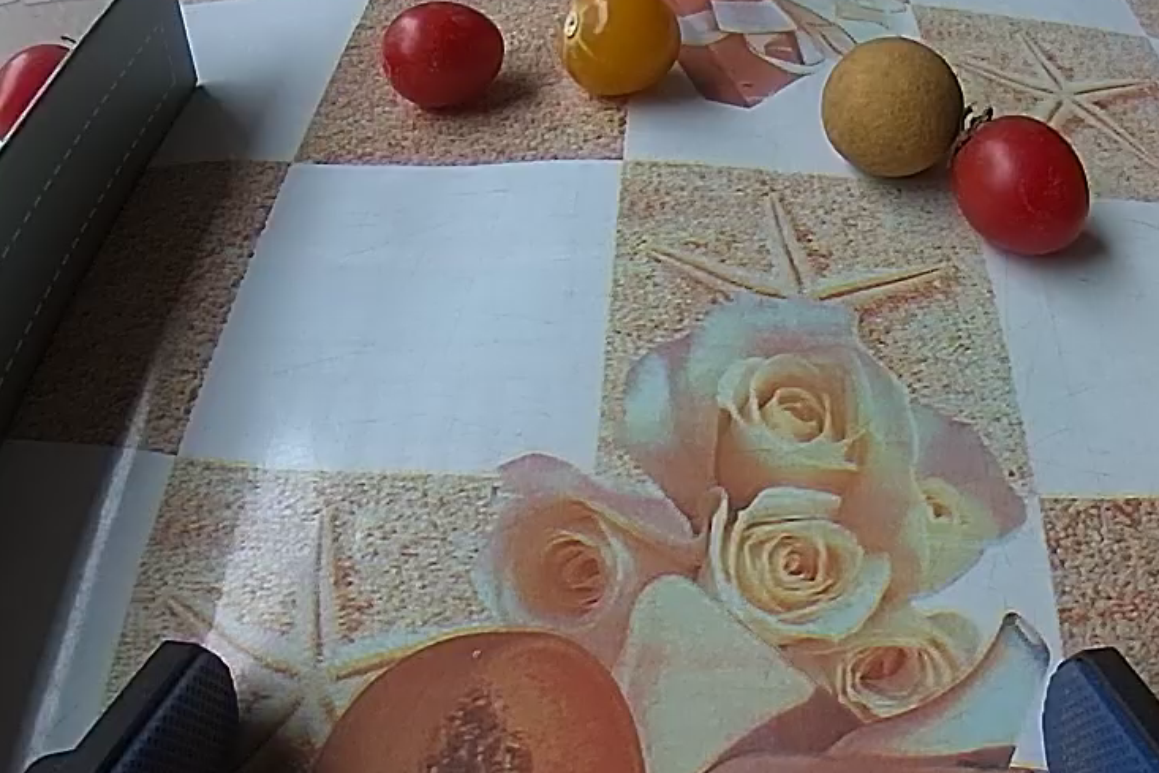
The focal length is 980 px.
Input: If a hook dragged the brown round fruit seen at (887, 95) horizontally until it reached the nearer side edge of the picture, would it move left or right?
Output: right
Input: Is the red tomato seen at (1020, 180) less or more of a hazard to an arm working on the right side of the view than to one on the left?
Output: more
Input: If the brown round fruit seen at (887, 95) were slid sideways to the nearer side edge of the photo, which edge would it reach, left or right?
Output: right
